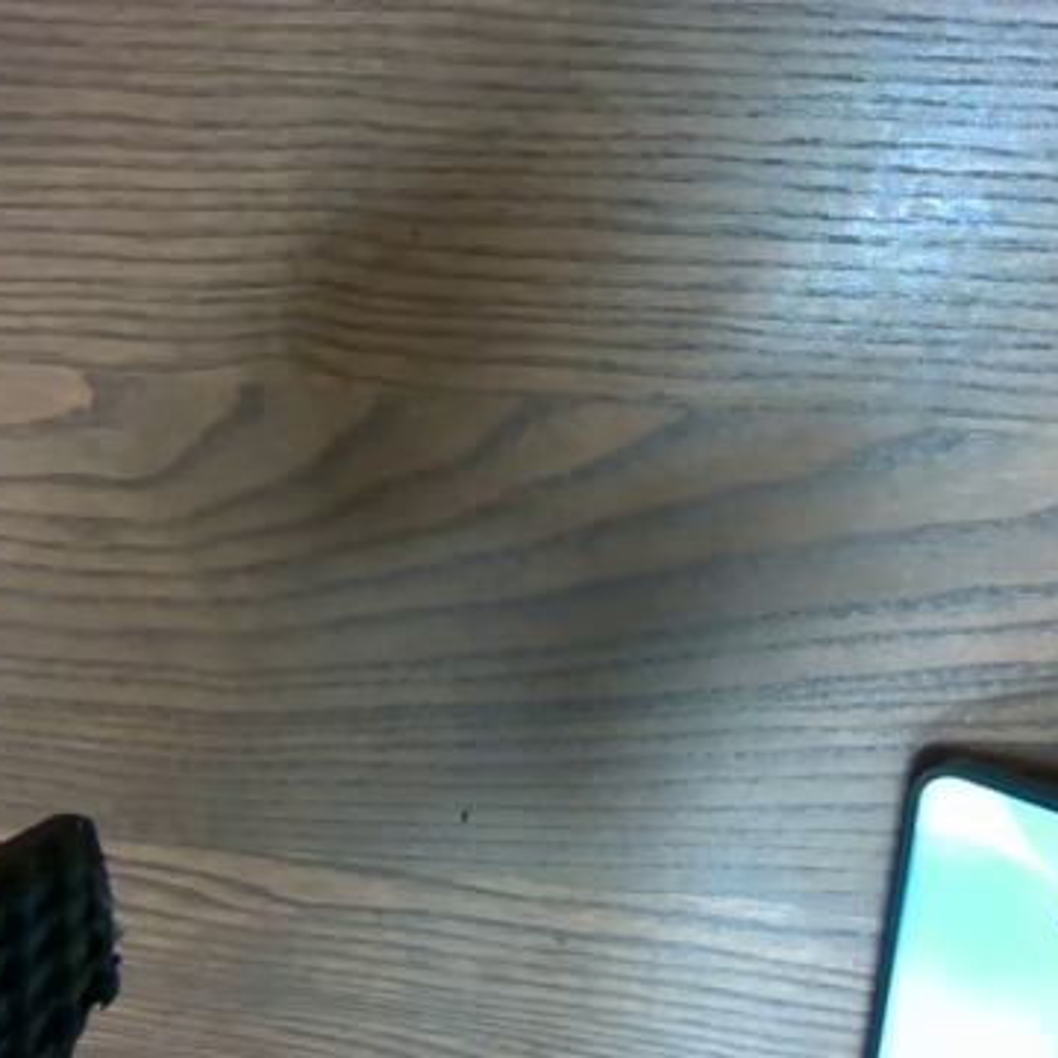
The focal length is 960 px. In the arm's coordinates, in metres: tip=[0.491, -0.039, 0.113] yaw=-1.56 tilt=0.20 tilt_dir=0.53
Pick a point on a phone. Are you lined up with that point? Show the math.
Phone: at (985, 994)
Where the gripper would land: (623, 538)
Gap right in the image ≈ 0.090 m
Gap up in the image ≈ -0.110 m
Image right, in the arm's axes = (cos(yaw), sin(yaw)) = (cos(-1.56), sin(-1.56)) = (0.011, -1.000)
Image up, in the arm's axes = (-sin(yaw), cos(yaw)) = (1.000, 0.011)
Move = gap right × image right + gap up × image up = 0.090 × (0.011, -1.000) + (-0.110) × (1.000, 0.011) = (-0.109, -0.091) m
New position = tip + move = (0.491, -0.039) + (-0.109, -0.091) = (0.382, -0.130) m
Length of the move = √((-0.109)² + (-0.091)²) = 0.142 m
Lined up (within 0.02 m)? 0.142 ≥ 0.02, so no
